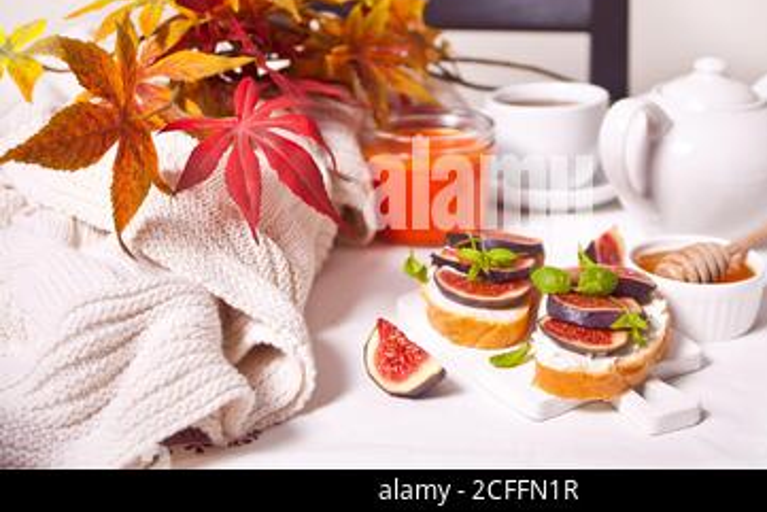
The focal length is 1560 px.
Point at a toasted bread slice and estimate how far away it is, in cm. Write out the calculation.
Position in the image: (604, 368)
Opposite edges: (540, 387), (670, 338)
Size in the image = sqrt((670 - 540)^2 + (387 - 338)^2) = 139 px
Actual size: about 8.1 cm
Depth = focal length * actual size / size in the image = 1560 * 8.1 / 139 = 90.9 cm
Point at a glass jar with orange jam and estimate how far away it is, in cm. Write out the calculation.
Position in the image: (430, 173)
Opposite edges: (402, 243), (455, 109)
Size in the image = sqrt((455 - 402)^2 + (243 - 109)^2) = 144 px
Actual size: about 10.6 cm
Depth = focal length * actual size / size in the image = 1560 * 10.6 / 144 = 114.8 cm
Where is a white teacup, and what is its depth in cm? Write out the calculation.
Position in the image: (547, 132)
Opposite edges: (496, 137), (600, 128)
Size in the image = sqrt((600 - 496)^2 + (137 - 128)^2) = 104 px
Actual size: about 8.2 cm
Depth = focal length * actual size / size in the image = 1560 * 8.2 / 104 = 123.0 cm
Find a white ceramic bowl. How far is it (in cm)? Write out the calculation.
Position in the image: (708, 298)
Opposite edges: (636, 247), (753, 323)
Size in the image = sqrt((753 - 636)^2 + (323 - 247)^2) = 140 px
Actual size: about 9.0 cm
Depth = focal length * actual size / size in the image = 1560 * 9.0 / 140 = 100.3 cm
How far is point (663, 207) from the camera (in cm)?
114.3
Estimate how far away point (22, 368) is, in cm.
87.8
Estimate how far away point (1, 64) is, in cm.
100.6
